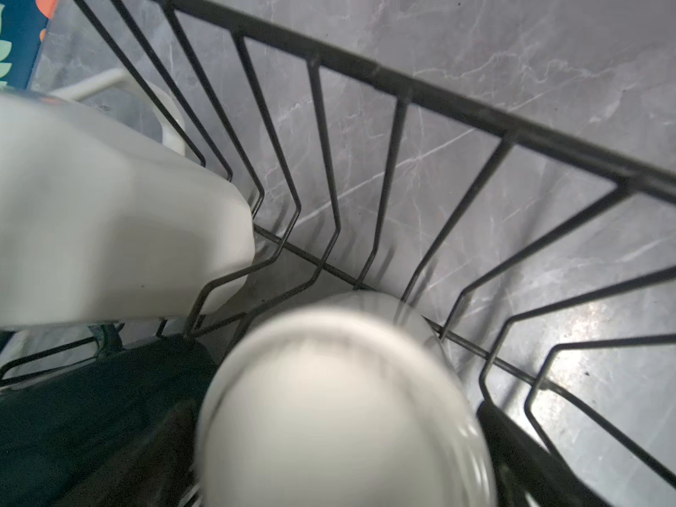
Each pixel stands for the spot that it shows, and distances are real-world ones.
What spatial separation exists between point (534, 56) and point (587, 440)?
0.668 ft

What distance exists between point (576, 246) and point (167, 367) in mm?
234

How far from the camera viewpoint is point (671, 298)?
5.87 inches

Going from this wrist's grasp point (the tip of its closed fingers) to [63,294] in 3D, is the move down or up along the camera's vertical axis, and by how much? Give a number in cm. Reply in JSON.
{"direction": "up", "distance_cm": 4.0}

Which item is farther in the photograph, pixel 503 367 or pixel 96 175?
pixel 503 367

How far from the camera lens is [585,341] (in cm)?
15.7

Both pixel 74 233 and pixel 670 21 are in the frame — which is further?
pixel 670 21

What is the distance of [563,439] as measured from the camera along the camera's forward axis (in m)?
0.157

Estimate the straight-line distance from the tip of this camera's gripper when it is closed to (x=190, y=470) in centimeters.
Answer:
4.7

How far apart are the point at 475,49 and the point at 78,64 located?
1.001 feet

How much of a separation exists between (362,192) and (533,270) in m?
0.109

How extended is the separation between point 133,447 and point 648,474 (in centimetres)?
23.8

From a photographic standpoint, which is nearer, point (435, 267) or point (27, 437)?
point (27, 437)

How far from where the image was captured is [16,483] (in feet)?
0.288

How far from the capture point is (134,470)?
0.220ft

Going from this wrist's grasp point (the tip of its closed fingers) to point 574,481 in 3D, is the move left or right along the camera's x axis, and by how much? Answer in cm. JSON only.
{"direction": "right", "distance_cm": 5.3}

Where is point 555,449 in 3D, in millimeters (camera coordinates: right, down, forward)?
(122, 102, 157)

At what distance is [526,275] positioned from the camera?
163mm

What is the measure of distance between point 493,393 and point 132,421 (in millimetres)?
186

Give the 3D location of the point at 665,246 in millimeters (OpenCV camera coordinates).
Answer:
(173, -3, 151)

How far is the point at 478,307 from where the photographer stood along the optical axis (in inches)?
6.61

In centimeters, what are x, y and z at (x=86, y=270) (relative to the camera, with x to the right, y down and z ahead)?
(-8.3, 0.5, 9.3)

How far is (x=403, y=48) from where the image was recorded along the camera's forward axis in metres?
0.181

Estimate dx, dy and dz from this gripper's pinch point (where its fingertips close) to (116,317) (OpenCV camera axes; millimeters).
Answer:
(-82, -29, 13)

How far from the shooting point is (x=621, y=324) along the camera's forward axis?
15.3 centimetres
